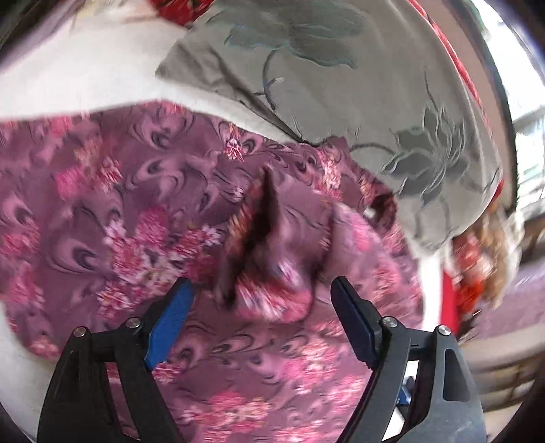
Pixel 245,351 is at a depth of 12 cm.
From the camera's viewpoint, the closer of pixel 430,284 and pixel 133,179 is pixel 133,179.
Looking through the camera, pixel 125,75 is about 12 cm away.
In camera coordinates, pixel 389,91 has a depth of 16 cm.
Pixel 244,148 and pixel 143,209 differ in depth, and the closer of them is pixel 143,209.
